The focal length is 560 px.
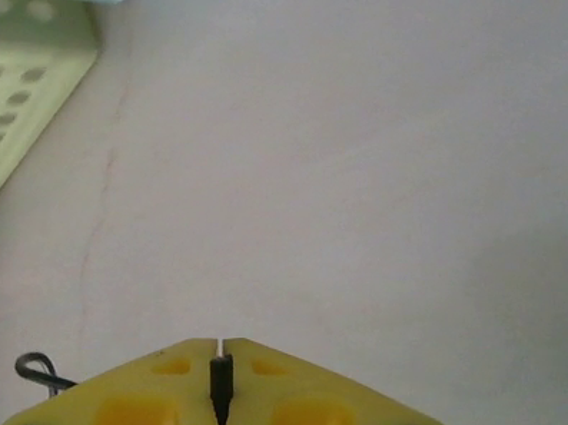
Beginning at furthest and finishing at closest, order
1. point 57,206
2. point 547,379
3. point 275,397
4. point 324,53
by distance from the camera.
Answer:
point 57,206 > point 324,53 > point 547,379 > point 275,397

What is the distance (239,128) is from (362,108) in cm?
3.9

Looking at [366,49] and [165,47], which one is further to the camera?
[165,47]

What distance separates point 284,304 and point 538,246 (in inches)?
2.55

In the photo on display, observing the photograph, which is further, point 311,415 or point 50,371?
point 50,371

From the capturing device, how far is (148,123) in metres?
0.181

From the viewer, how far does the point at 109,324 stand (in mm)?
209

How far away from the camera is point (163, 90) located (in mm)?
174

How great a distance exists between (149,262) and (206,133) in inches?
2.07

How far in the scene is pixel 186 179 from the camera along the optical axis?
171 mm

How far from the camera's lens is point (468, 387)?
12.0cm

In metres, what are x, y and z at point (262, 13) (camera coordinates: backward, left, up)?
(-0.145, 0.006, 0.052)

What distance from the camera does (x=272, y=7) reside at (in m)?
0.142

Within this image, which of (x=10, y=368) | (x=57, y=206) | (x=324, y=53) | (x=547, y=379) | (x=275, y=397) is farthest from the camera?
(x=10, y=368)

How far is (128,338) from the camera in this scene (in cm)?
20.2

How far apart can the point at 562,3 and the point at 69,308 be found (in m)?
0.203

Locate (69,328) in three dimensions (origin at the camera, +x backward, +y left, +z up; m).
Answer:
(-0.230, 0.090, -0.049)

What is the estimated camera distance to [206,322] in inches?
6.75

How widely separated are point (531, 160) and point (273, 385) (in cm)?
6.4

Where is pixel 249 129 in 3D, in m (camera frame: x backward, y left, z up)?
(-0.152, 0.009, 0.023)

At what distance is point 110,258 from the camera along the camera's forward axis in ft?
0.670

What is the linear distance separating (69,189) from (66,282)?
0.040 metres

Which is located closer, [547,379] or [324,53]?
[547,379]
